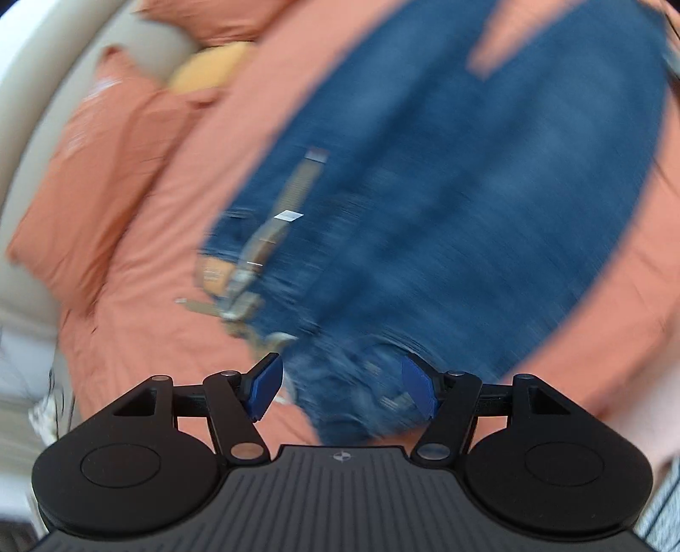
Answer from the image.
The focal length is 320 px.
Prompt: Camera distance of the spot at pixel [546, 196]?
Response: 223 mm.

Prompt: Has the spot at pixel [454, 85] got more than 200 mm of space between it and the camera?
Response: Yes.

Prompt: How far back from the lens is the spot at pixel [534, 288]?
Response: 214 mm.

